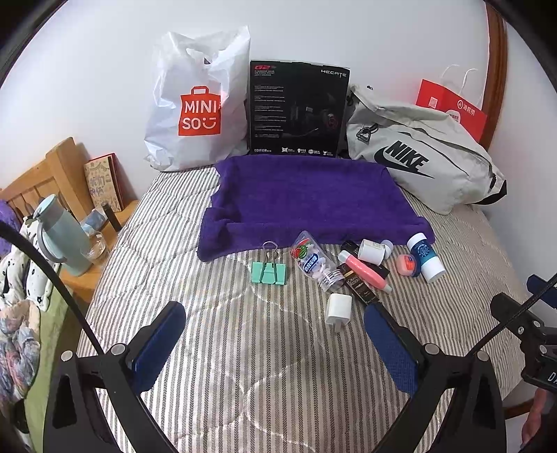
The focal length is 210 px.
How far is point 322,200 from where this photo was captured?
0.372 m

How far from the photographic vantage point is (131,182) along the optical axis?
2.035 feet

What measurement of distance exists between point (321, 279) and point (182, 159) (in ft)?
1.241

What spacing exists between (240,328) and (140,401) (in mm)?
191

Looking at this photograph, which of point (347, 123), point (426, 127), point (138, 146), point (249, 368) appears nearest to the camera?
point (249, 368)

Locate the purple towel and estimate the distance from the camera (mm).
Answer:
(310, 195), 382 mm

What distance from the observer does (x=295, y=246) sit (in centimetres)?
28.0

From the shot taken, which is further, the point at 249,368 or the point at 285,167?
the point at 285,167

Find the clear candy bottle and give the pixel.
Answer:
(315, 262)

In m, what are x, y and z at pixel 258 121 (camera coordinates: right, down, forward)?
(-0.039, -0.266, 0.422)

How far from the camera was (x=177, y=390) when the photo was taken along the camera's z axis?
0.169 metres

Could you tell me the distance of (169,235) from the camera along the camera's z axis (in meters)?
0.318

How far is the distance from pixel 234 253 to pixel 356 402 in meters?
0.247

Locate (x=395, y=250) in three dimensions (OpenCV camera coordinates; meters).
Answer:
(0.192, 0.015, 0.304)

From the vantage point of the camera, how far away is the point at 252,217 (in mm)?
338

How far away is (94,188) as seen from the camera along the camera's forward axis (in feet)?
1.847

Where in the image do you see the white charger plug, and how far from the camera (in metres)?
[338, 307], 0.218 metres

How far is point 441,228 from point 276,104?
0.438 m

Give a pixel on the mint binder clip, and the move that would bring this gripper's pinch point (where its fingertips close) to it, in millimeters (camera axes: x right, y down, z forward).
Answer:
[268, 272], offset (-8, 3, 133)

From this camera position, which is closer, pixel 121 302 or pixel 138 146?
pixel 121 302

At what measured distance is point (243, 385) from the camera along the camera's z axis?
18.2 centimetres
